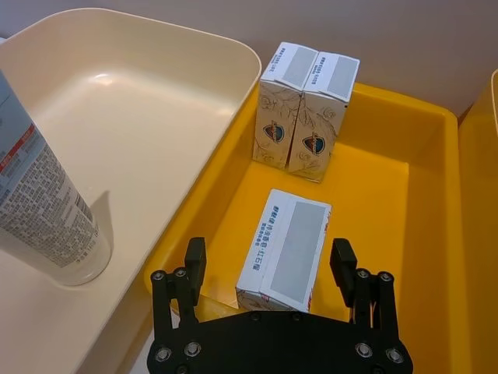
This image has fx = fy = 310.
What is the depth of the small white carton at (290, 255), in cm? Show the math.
Actual size ≈ 3.4 cm
Endpoints: (250, 247), (318, 262)
Size in pixels = √((318 - 250)² + (262 - 247)²) = 70 px
Distance = focal length × actual size / size in pixels = 310 × 3.4 / 70 = 15.1 cm
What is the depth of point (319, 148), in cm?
26.5
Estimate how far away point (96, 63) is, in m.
0.379
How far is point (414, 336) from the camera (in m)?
0.199
